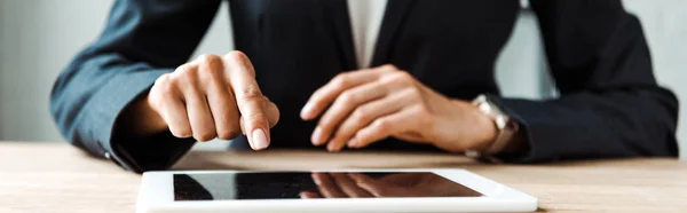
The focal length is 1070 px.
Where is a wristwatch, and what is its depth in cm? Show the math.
Location: (502, 129)
Opposite edges: (491, 162), (495, 104)
Apparent span = sqrt((495 - 491)^2 + (162 - 104)^2) = 58 px
Actual span: about 4.8 cm
Depth = focal length * actual span / apparent span = 1070 * 4.8 / 58 = 88.6 cm
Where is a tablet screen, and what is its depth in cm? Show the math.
Location: (313, 186)
Opposite edges: (175, 186), (478, 192)
Apparent span = sqrt((478 - 175)^2 + (192 - 186)^2) = 303 px
Actual span: about 18.5 cm
Depth = focal length * actual span / apparent span = 1070 * 18.5 / 303 = 65.3 cm
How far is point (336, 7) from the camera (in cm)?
102.5
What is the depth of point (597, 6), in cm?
109.2
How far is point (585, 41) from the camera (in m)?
1.095
